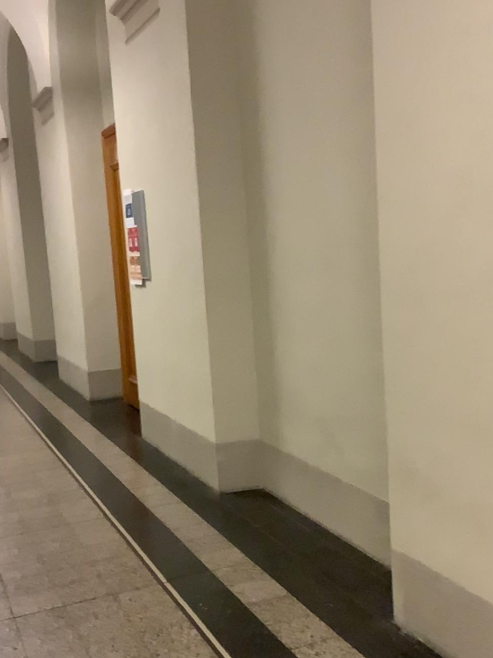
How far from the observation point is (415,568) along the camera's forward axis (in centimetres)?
286

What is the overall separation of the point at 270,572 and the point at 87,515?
4.26 feet

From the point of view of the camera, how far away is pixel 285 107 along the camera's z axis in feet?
13.4

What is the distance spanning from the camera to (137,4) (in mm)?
4968

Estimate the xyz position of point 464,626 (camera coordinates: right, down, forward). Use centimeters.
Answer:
(71, 96, 261)

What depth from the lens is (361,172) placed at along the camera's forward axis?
3474 millimetres

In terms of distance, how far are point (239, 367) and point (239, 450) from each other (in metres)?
0.48

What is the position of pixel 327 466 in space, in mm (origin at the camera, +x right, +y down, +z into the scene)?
(399, 673, 3972)

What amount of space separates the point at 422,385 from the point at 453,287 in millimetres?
388

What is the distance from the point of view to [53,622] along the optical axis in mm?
3148

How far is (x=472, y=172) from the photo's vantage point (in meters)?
2.38

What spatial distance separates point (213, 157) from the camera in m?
4.55

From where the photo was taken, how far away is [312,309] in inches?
156

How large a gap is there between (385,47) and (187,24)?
84.5 inches

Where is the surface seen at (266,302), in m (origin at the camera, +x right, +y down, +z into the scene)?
(0.11, -0.15, 4.48)

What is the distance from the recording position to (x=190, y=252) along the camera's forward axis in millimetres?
4775

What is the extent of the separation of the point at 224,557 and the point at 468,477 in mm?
1551
